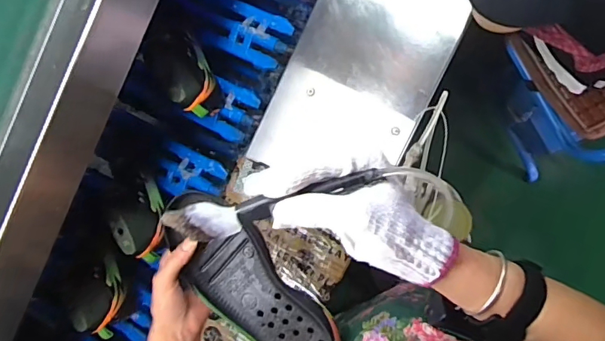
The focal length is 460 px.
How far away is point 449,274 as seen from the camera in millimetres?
377

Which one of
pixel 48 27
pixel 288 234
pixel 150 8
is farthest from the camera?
pixel 288 234

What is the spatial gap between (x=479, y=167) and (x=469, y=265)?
3.712 ft

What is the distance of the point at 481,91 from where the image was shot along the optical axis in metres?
1.358

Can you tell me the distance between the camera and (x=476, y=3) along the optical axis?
586mm

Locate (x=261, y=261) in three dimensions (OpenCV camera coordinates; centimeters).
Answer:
(-4.5, 10.1, 51.2)

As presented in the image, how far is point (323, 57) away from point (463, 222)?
13.55 inches

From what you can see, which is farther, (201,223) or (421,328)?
(421,328)

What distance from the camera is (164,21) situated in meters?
0.765

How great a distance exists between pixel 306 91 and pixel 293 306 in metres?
0.378

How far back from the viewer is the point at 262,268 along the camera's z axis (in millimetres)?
512

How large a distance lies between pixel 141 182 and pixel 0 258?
352 millimetres

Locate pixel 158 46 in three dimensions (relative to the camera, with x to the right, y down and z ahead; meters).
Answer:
(-0.243, -0.208, 0.781)

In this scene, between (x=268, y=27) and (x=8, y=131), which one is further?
(x=268, y=27)

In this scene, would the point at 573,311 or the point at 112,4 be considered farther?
the point at 112,4

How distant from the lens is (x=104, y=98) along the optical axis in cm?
48.9

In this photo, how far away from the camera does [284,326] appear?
511 mm

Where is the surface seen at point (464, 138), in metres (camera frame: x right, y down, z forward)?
(0.494, -0.098, 1.417)

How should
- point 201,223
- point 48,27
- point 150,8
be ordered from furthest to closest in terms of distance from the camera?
point 150,8 > point 48,27 > point 201,223

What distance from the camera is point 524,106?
1049 millimetres

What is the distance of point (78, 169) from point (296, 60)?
39.1 centimetres

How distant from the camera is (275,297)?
0.511 metres

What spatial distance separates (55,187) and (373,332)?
1.194 feet
